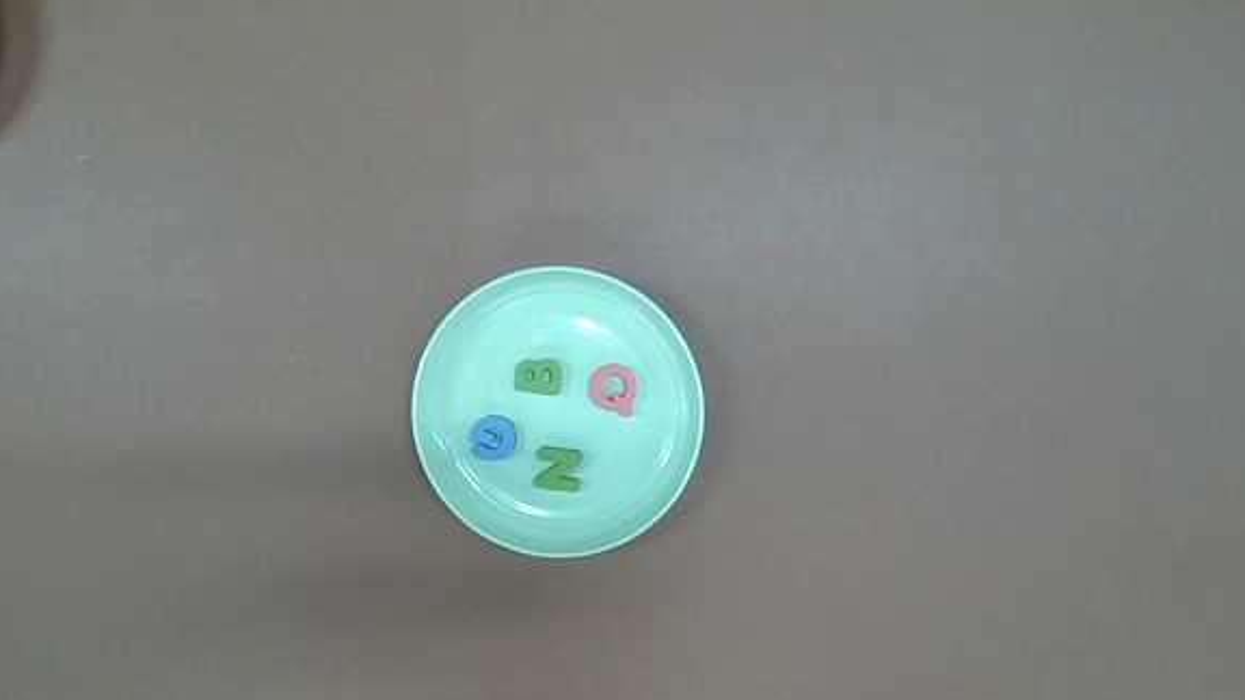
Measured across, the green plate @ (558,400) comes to 8 inches.
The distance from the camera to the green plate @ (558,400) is 23 inches.
